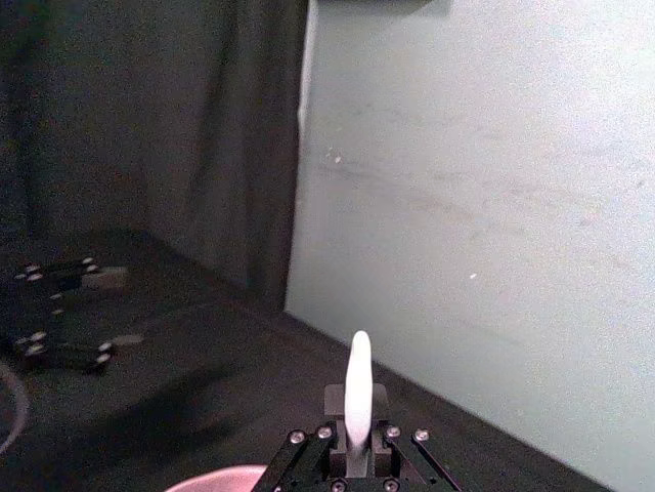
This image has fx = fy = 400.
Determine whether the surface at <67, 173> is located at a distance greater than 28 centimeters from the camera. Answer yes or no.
Yes

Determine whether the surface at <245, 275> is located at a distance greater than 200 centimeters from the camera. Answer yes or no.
No

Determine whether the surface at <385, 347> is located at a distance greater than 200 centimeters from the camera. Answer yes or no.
No

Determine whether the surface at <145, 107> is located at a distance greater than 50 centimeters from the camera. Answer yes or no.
Yes

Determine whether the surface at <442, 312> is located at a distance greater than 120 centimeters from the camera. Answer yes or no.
No

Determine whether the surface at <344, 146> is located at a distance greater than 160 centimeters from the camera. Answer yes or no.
No

